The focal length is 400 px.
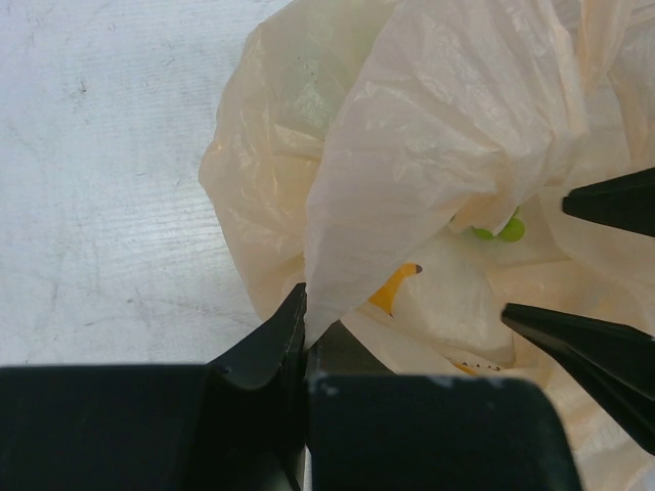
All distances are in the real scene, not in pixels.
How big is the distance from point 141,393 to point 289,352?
0.056 meters

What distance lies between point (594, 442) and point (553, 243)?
0.139 meters

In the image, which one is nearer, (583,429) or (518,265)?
(583,429)

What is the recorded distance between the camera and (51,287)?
0.264 meters

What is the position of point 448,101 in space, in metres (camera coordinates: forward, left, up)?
(0.124, -0.038, 0.046)

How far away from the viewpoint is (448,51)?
0.124m

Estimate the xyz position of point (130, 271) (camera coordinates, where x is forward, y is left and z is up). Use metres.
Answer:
(0.271, 0.132, -0.015)

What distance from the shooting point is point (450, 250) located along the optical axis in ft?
0.995

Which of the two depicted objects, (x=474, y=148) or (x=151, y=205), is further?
(x=151, y=205)

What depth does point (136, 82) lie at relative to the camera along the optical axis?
272 millimetres

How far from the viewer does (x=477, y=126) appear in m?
0.126

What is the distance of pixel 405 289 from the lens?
29.9 cm

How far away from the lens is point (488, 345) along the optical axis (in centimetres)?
30.9

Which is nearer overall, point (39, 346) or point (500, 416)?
point (500, 416)

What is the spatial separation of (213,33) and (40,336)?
237 millimetres

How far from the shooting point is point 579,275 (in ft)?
0.972

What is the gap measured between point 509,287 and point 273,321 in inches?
10.15

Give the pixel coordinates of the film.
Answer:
[409, 133]
